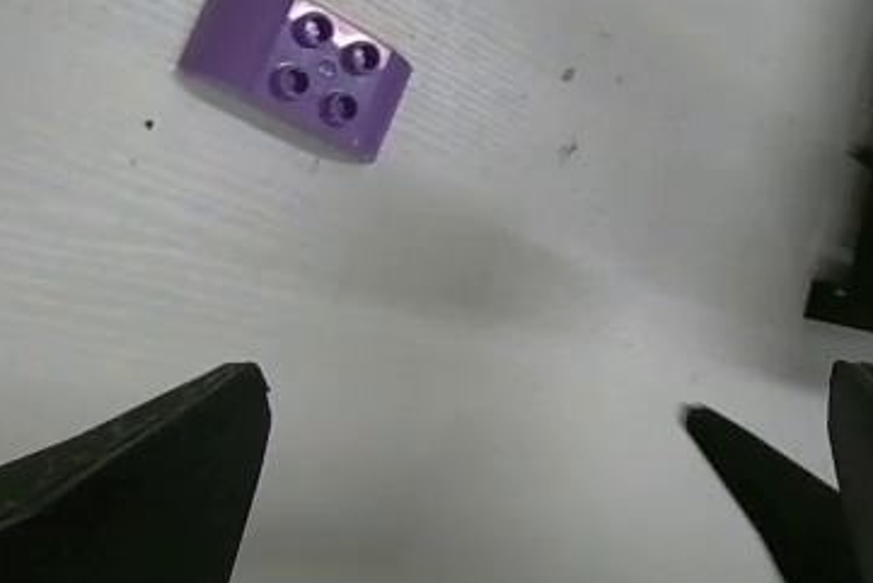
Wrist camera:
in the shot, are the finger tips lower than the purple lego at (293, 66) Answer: yes
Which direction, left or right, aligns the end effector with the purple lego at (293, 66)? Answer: left
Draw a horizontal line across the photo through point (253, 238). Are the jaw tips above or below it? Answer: below
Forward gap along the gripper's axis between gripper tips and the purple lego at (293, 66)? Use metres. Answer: 0.126 m
